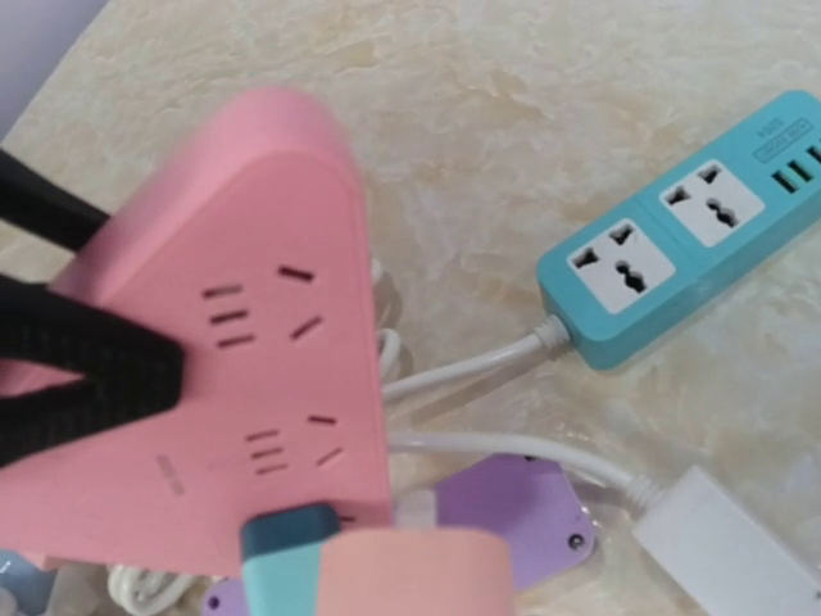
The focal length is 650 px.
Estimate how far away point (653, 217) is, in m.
0.267
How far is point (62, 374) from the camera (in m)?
0.117
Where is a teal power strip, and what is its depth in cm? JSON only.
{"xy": [625, 279], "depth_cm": 26.0}
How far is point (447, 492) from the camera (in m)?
0.244
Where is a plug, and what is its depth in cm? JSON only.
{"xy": [706, 539], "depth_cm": 19.0}
